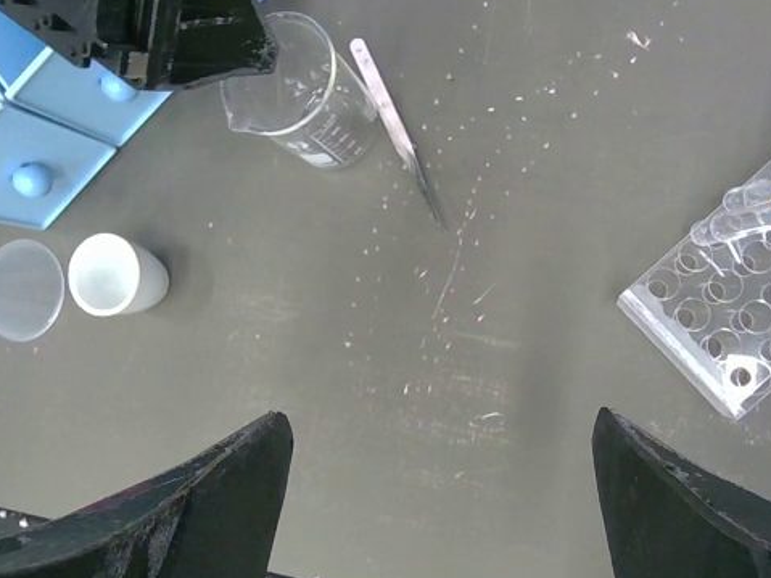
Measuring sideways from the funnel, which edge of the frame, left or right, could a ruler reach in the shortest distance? left
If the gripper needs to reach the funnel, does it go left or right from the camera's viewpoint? left
